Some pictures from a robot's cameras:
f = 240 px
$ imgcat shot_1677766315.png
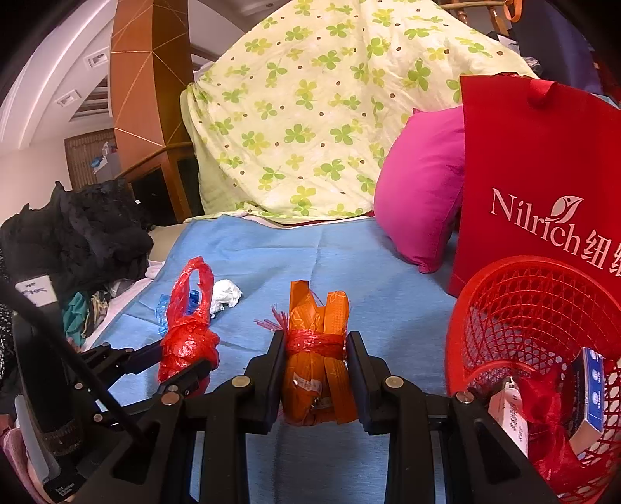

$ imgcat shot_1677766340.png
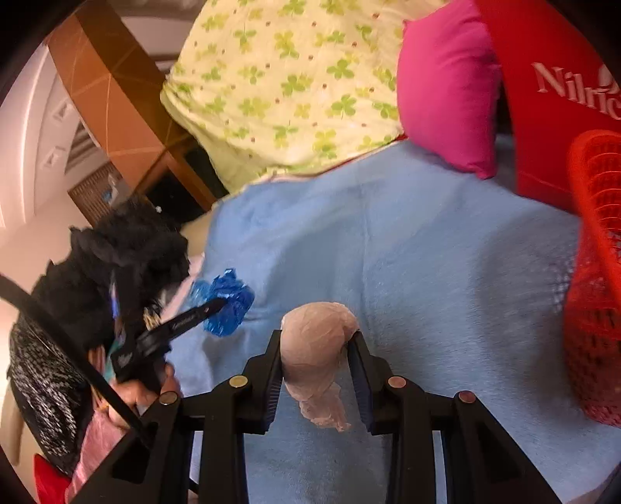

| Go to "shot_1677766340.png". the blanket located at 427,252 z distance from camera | 26 cm |
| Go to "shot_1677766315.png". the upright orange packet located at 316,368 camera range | 10 cm |
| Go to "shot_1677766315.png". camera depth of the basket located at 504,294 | 18 cm |
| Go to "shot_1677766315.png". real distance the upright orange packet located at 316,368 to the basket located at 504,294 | 20 cm |
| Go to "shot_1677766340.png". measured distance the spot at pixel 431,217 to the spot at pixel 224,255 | 54 cm |
